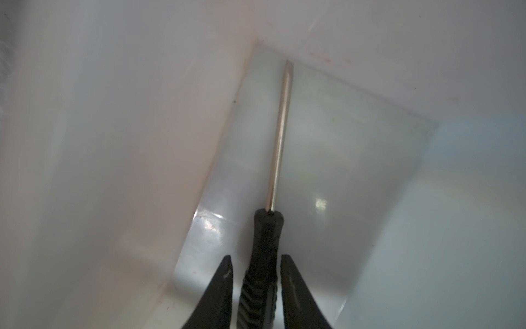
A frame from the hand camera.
Say the move that gets the fingers lined up with the screwdriver at (256,309). Answer in millimeters.
Left 2 mm and down 12 mm

